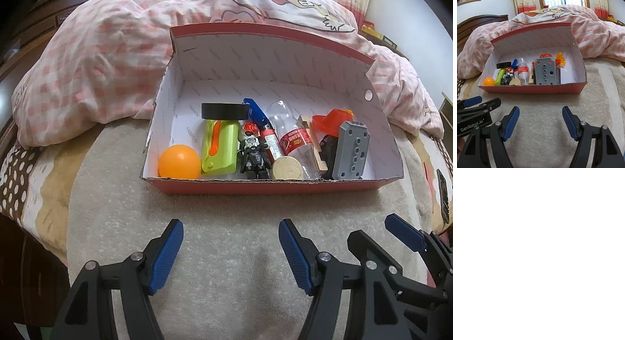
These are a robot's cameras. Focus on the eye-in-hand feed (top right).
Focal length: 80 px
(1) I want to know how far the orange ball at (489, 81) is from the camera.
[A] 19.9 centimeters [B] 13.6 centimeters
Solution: [A]
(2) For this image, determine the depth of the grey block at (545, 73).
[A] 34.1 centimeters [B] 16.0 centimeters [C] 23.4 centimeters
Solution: [B]
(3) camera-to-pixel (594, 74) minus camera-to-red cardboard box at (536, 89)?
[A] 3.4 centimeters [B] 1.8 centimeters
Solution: [A]
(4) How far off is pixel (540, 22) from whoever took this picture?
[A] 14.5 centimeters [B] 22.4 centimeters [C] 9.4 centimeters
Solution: [B]
